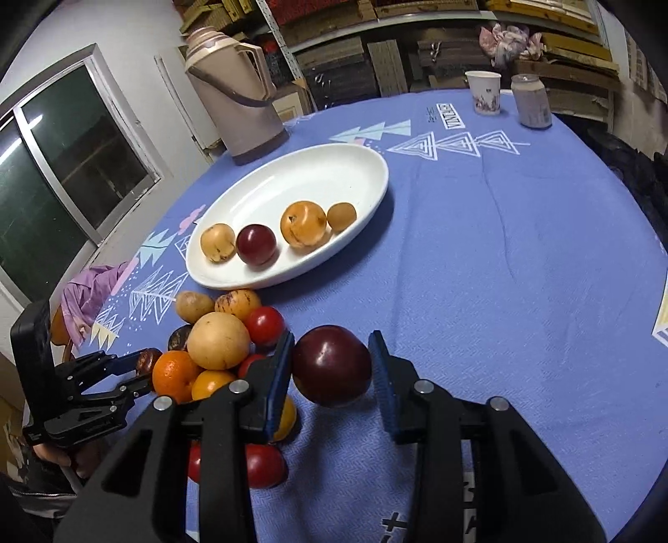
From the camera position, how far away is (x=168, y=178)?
1.25 metres

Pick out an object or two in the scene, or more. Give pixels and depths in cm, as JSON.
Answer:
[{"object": "cup", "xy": [484, 92], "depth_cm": 31.3}, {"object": "plum", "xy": [331, 366], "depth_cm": 10.8}, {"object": "flask", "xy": [234, 92], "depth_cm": 41.4}, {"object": "plate", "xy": [334, 167], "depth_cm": 32.8}]

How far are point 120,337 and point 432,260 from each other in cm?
42.8

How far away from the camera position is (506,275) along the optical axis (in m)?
0.16

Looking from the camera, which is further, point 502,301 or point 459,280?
point 459,280

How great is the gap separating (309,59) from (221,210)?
4.400ft

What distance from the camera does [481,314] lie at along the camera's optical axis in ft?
0.49

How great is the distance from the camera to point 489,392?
117 mm

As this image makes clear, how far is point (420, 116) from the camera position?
41.1 cm

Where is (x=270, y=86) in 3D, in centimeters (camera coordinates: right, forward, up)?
(-13.8, 46.5, 43.6)

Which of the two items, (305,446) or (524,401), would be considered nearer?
(524,401)

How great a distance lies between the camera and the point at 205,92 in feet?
1.37

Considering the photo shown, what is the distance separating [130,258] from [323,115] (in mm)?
1195

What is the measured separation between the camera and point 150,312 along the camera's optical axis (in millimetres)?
293

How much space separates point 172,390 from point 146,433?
13.4 cm

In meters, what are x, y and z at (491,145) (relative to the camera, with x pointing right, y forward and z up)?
(0.227, 0.275, 0.183)

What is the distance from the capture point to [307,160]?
35.4 centimetres

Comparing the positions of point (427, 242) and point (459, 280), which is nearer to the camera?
point (459, 280)
